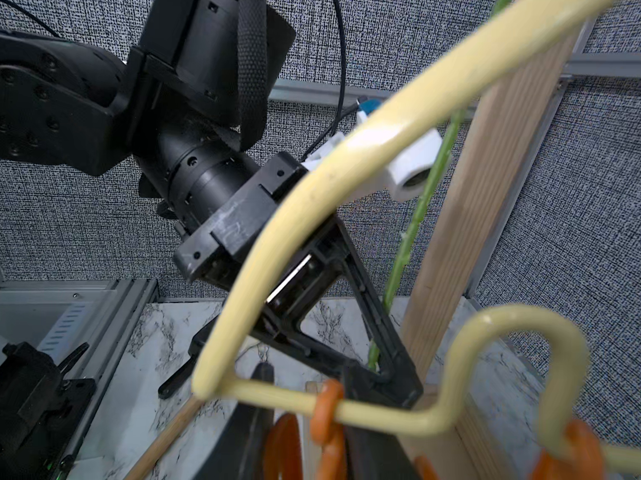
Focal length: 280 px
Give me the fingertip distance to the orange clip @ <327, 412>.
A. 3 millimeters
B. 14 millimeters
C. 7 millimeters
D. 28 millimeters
D
